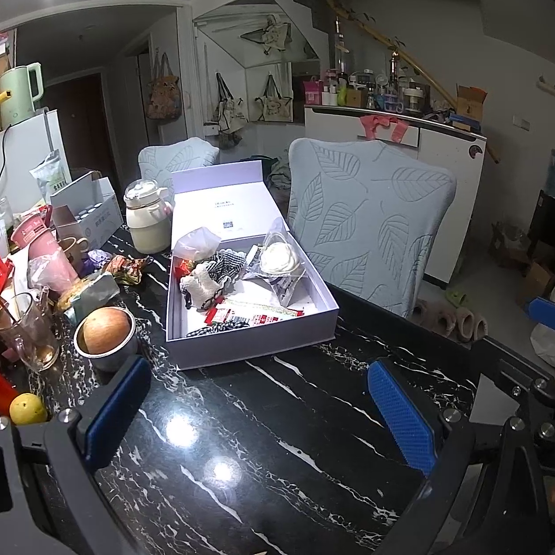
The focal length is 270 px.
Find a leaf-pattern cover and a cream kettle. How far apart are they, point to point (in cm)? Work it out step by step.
Leaf-pattern cover: at (347, 273), depth ≈ 66.0 cm
Cream kettle: at (148, 213), depth ≈ 52.3 cm
Offset across the image ≈ 47.1 cm
Depth offset = 66.0 − 52.3 = 13.7 cm
Straight-line distance = √(offset across the image² + depth offset²) = √(47.1² + 13.7²) = 49.1 cm
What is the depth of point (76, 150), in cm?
277.0
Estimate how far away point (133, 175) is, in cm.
324.1
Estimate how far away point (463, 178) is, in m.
1.085
